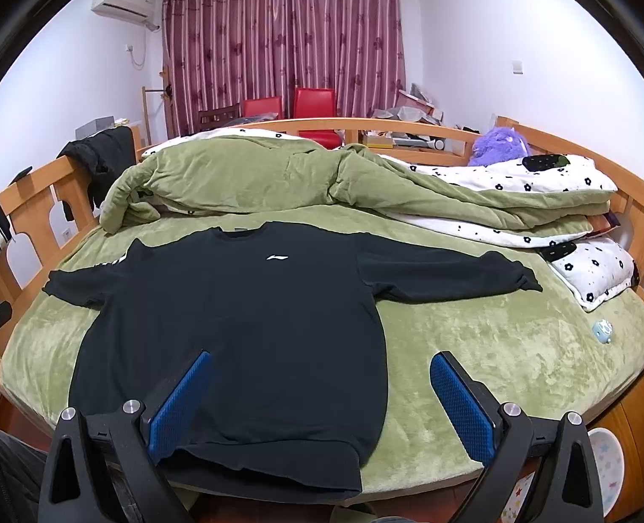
Point (465, 237) — depth?
659 mm

I'd like the distance from the camera to the white flowered quilt located at (529, 181).
597 mm

Distance, the white flowered quilt located at (529, 181) to the small white logo located at (277, 257)?
782 mm

What distance is the bunched green quilt located at (253, 176) from the camera at?
837 mm

Measure how far the bunched green quilt located at (253, 176) and the purple plush toy located at (501, 145) are from each other.
1137 mm

